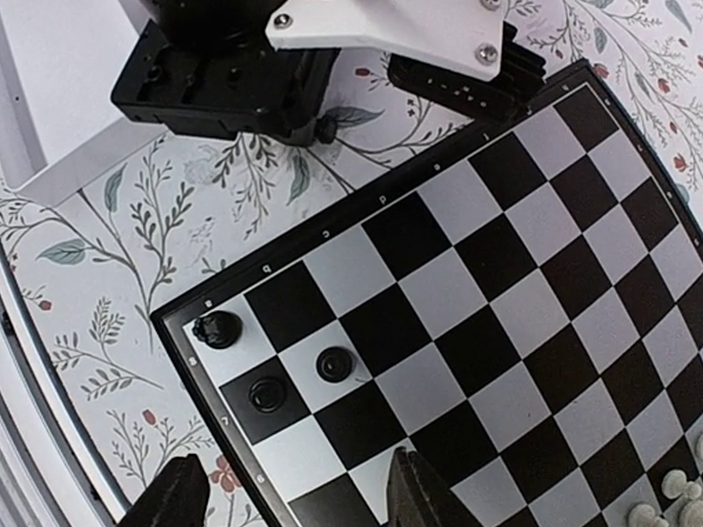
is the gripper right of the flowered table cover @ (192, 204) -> yes
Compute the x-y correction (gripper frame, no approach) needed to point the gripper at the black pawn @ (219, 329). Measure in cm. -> It's 3.1cm left and 3.8cm down in the gripper's frame.
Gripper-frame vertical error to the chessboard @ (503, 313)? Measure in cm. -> The gripper should go 3.0cm down.
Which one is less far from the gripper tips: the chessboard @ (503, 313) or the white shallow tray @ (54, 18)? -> It would be the chessboard.
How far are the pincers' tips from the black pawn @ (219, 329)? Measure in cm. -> Roughly 11.8cm.
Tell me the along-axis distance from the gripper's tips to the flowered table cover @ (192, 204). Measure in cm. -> 16.6cm.
